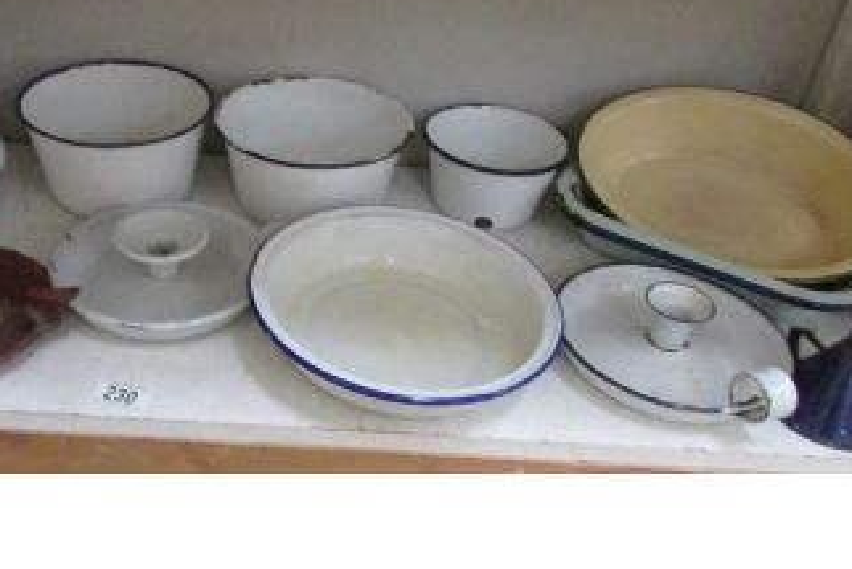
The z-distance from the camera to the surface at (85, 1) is 91 centimeters.
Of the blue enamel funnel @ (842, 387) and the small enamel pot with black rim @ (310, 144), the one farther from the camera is the small enamel pot with black rim.
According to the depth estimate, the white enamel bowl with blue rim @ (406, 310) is 81 centimeters from the camera.
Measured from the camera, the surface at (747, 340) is 78 centimeters away.
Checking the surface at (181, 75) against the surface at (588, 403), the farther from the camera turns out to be the surface at (181, 75).
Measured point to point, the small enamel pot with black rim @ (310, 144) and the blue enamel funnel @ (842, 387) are 46 centimeters apart.
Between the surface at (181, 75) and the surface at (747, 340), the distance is 51 centimeters.
